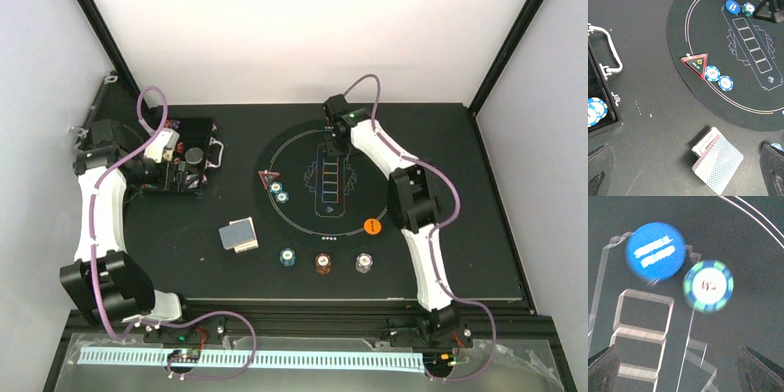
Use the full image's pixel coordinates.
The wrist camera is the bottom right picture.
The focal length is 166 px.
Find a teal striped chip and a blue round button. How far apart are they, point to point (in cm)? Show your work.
Teal striped chip: pixel (708, 285), depth ≈ 13.8 cm
Blue round button: pixel (655, 251), depth ≈ 14.2 cm
Difference in the image plane ≈ 5.4 cm
Depth difference = 14.2 − 13.8 = 0.4 cm
Total distance = √(difference in the image plane² + depth difference²) = √(5.4² + 0.4²) = 5.4 cm
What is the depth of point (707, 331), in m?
0.154
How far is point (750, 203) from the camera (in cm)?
15.1
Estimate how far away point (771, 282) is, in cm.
15.6
